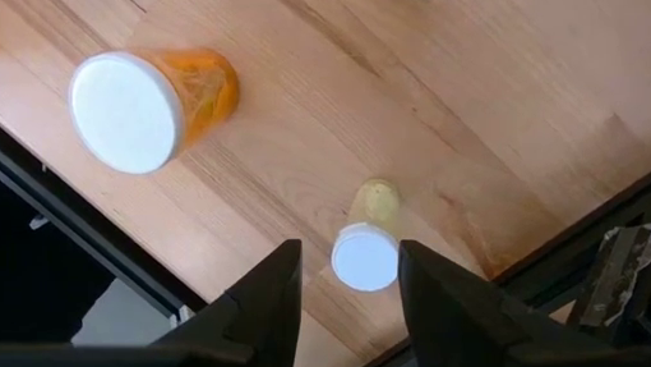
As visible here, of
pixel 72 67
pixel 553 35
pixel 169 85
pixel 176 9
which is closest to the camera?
pixel 169 85

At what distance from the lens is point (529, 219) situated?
20.2 cm

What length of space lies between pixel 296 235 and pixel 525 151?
0.402ft

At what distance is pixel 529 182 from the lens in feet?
0.641

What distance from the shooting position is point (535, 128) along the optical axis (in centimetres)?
18.6

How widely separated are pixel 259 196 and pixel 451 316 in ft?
0.531

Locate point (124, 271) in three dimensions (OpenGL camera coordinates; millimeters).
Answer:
(-128, -56, -258)

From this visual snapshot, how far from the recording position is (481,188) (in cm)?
20.1

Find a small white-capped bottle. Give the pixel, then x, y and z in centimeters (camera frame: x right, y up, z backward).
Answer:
(368, 247), at (1.6, -2.3, -15.1)

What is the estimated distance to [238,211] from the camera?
0.755ft

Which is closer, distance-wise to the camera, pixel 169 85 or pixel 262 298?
pixel 262 298

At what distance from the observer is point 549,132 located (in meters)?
0.185

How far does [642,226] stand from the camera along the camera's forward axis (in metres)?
0.164

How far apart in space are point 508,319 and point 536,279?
15.2 cm

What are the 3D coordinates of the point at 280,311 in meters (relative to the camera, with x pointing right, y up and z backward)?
(-0.008, -0.022, -0.071)

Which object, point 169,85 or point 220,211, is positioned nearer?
point 169,85

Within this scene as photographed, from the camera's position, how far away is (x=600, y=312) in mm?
151

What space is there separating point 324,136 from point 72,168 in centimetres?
15.6

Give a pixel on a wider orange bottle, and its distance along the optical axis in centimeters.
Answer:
(148, 102), 14.1 centimeters
